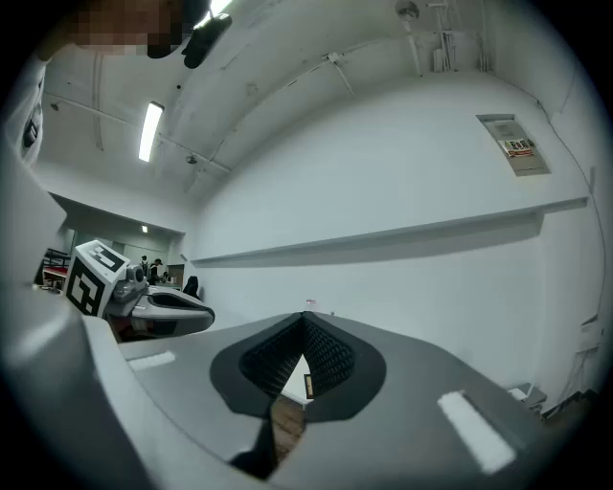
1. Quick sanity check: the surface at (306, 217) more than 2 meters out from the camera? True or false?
False
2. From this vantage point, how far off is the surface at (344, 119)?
Roughly 1.096 meters
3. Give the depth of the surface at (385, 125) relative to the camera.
Roughly 0.854 meters
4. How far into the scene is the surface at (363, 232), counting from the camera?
Roughly 0.806 meters
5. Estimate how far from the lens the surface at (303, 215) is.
Roughly 1.089 meters
